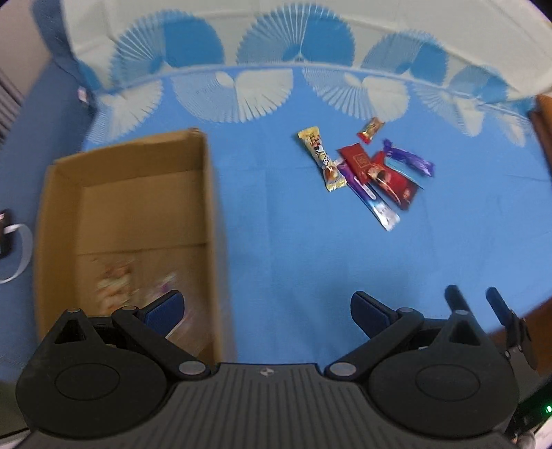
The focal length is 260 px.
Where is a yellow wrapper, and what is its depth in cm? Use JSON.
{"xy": [334, 180], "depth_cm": 43.6}
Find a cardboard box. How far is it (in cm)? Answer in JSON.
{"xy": [138, 201], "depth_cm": 39.3}
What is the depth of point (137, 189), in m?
0.40
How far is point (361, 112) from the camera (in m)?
0.49
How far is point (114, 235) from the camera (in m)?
0.38
